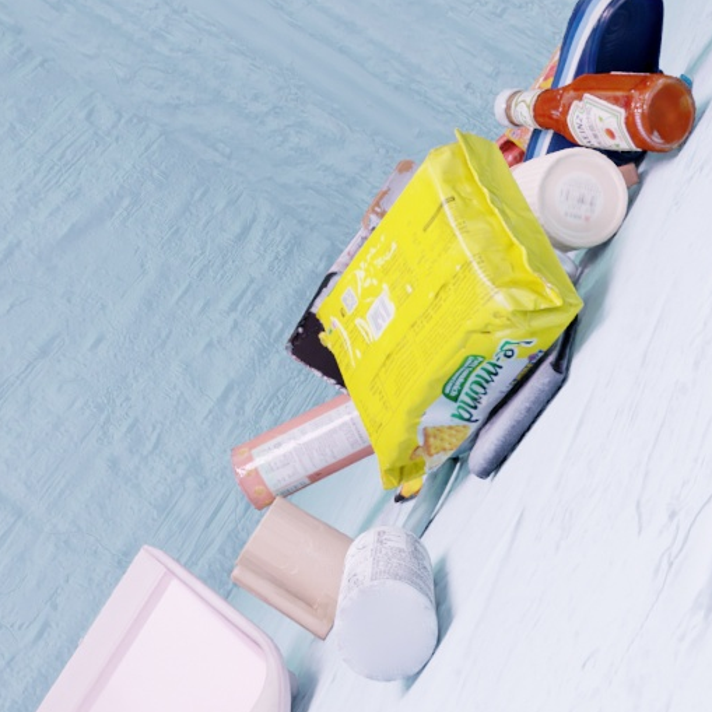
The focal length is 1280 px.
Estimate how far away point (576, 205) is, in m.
0.998
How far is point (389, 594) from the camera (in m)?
0.746
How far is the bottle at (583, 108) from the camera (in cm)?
101.6
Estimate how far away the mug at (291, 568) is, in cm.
121.2
